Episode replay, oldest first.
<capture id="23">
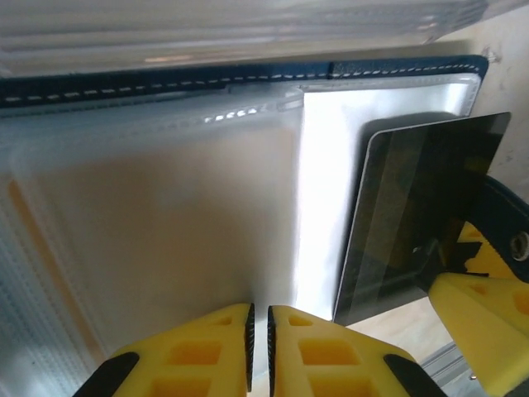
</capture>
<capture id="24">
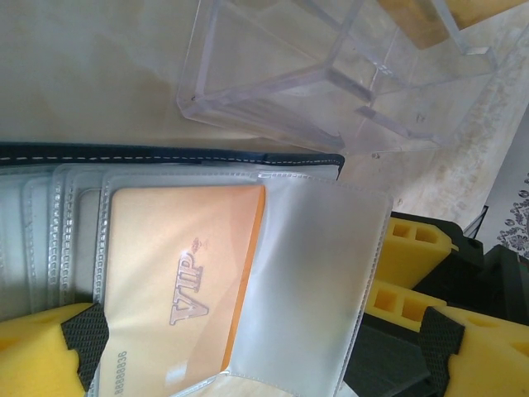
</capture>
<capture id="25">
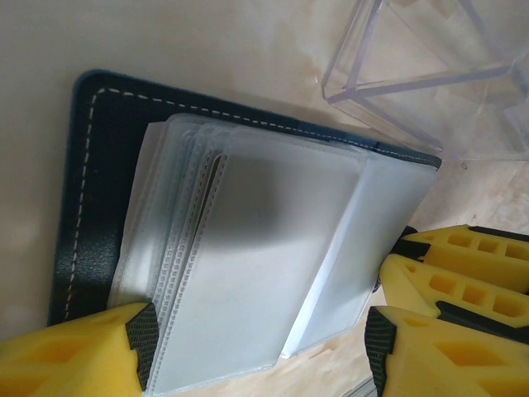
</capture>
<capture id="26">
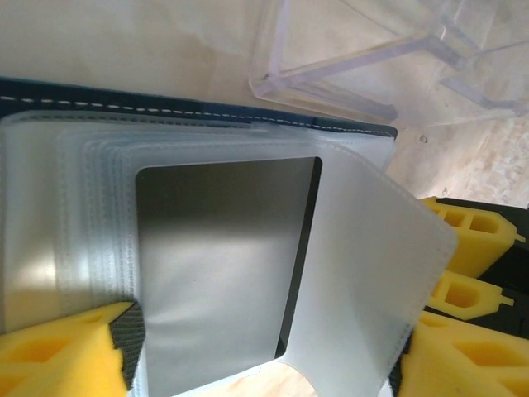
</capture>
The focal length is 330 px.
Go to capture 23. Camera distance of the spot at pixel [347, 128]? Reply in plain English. The camera is 3.4 inches from the spot at pixel [347, 128].
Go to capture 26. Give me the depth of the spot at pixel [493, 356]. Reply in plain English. Around 2.8 inches.
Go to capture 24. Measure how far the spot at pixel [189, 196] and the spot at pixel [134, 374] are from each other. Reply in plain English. It's about 2.5 inches.
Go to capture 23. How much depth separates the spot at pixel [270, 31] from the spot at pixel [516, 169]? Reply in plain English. 3.1 inches, approximately.
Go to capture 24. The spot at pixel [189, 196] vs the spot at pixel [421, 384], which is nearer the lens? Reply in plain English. Pretty sure it's the spot at pixel [189, 196].
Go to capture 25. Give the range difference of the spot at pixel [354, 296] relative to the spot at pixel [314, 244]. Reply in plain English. It's 1.7 inches farther away.
